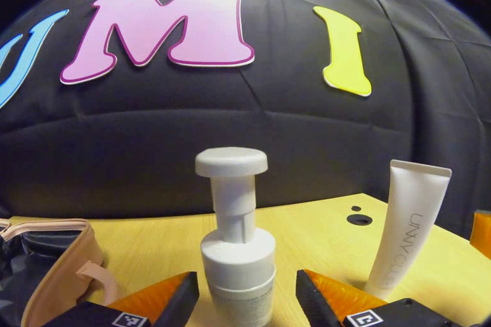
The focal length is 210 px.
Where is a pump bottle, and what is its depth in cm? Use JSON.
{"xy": [237, 254], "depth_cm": 10.0}
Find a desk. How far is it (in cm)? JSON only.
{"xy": [297, 235], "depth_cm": 35.1}
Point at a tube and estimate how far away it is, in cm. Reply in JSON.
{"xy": [406, 229], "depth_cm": 13.5}
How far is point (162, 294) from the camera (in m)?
0.096
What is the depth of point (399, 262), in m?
0.140
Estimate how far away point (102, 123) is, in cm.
28.1
